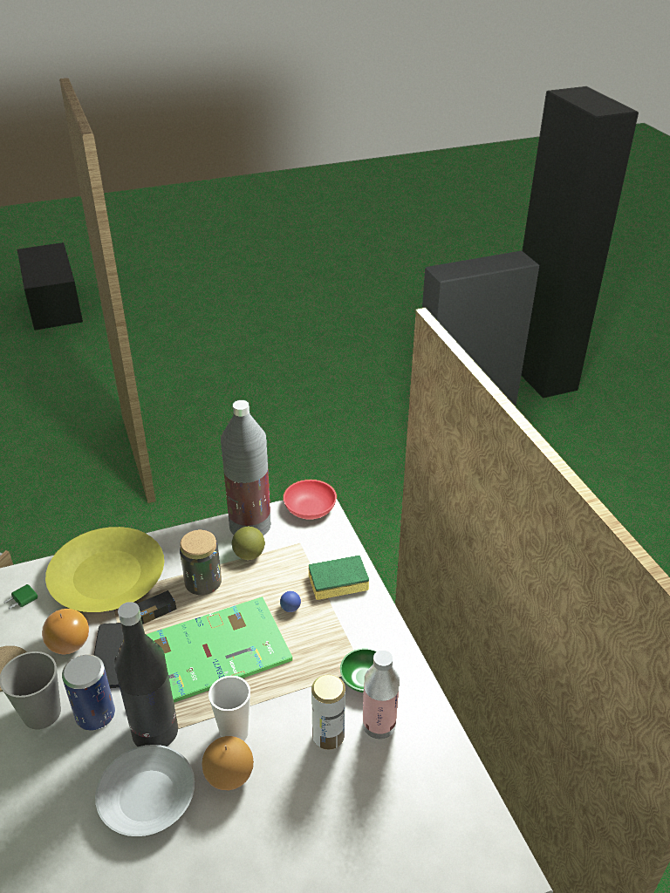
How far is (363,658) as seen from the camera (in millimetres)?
1521

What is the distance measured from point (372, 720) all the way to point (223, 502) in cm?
194.7

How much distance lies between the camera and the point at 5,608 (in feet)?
5.330

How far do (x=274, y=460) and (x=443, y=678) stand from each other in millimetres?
1604

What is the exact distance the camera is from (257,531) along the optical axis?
1703 mm

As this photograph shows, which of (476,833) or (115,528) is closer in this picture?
(476,833)

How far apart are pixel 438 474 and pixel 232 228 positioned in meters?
3.758

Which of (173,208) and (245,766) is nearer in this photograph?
(245,766)

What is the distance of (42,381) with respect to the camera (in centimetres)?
388.9

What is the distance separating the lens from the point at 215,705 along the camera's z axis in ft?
4.365

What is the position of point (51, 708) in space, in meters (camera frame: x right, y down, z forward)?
(-0.463, 0.429, 1.403)

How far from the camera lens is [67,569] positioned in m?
1.689

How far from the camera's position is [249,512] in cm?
172.4

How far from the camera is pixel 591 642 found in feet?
4.377

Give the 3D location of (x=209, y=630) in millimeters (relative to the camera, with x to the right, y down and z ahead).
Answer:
(-229, 336, 1571)

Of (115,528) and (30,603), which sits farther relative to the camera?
(115,528)

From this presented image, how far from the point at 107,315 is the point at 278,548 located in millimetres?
1660

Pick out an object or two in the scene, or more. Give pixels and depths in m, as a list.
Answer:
- bottle (144,683): 1.280 m
- can (328,712): 1.325 m
